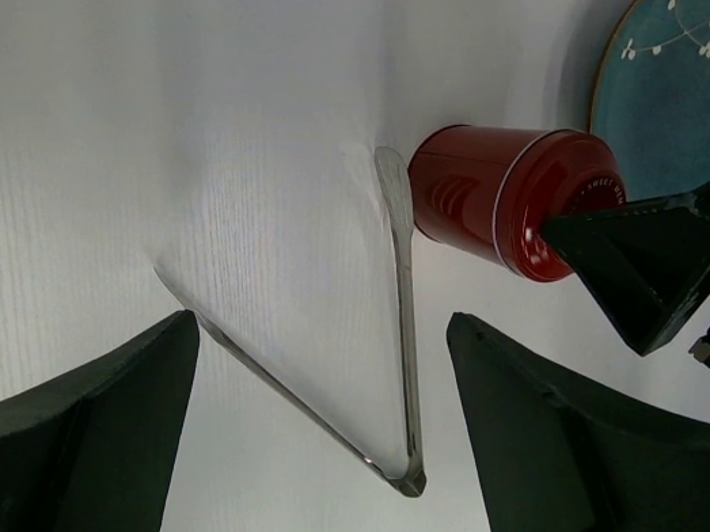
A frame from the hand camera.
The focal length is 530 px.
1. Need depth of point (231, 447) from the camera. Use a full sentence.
Relative to the camera, point (231, 447) sits at a depth of 36.6 cm.
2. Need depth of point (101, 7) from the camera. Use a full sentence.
Relative to the camera, point (101, 7) sits at a depth of 26.8 cm.
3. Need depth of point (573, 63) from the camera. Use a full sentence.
Relative to the camera, point (573, 63) sits at a depth of 40.0 cm.
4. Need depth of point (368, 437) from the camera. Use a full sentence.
Relative to the camera, point (368, 437) sits at a depth of 41.2 cm.
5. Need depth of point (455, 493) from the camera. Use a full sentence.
Relative to the camera, point (455, 493) sits at a depth of 46.7 cm.
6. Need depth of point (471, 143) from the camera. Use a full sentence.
Relative to the camera, point (471, 143) sits at a depth of 32.5 cm.
